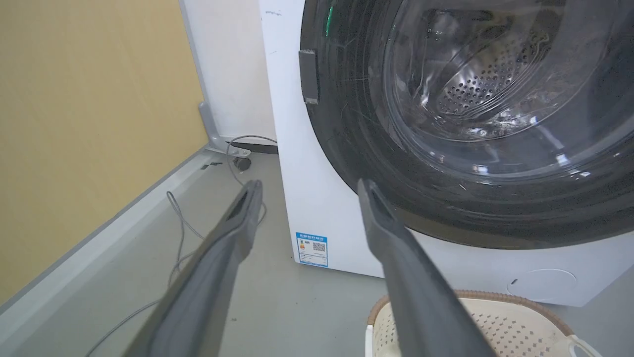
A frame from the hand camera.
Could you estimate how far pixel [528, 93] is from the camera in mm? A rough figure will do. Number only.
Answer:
318
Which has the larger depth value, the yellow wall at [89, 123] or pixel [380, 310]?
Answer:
yellow wall at [89, 123]
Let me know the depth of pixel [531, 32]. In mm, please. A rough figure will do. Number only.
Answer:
279
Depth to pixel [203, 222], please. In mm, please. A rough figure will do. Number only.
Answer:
763
